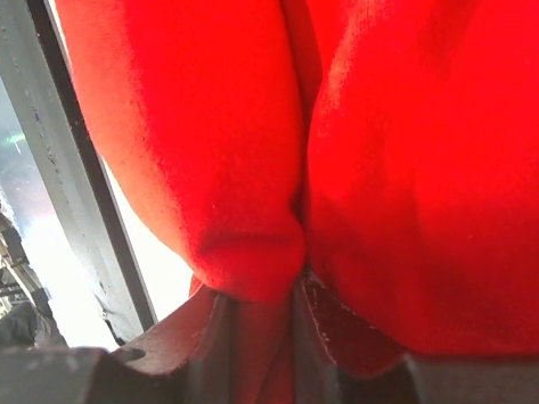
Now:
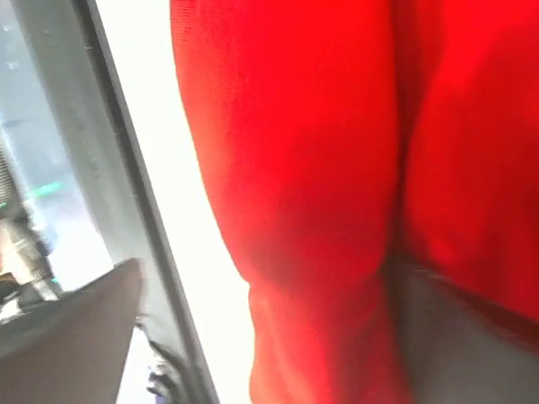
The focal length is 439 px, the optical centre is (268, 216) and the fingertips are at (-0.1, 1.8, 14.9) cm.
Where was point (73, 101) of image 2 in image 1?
[28, 90]
